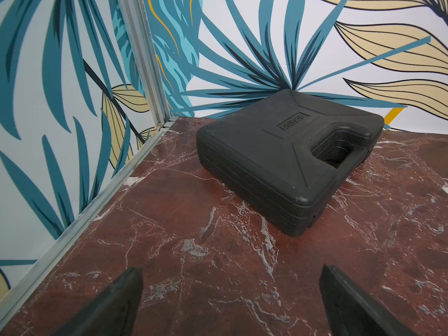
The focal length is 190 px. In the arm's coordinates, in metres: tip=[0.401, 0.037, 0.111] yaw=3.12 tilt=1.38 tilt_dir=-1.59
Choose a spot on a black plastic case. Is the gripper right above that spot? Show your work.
Black plastic case: pixel (275, 149)
Spot straight below the gripper: (230, 333)
Error right in the picture ≈ 0.055 m
Error up in the picture ≈ 0.151 m
Picture right, in the arm's axes = (cos(yaw), sin(yaw)) = (cos(3.12), sin(3.12)) = (-1.000, 0.022)
Picture up, in the arm's axes = (-sin(yaw), cos(yaw)) = (-0.022, -1.000)
Move = error right × picture right + error up × picture up = 0.055 × (-1.000, 0.022) + 0.151 × (-0.022, -1.000) = (-0.058, -0.150) m
Target = tip + move = (0.401, 0.037) + (-0.058, -0.150) = (0.343, -0.113) m
Length of the move = √((-0.058)² + (-0.150)²) = 0.161 m
Lined up (within 0.02 m)? 0.161 ≥ 0.02, so no
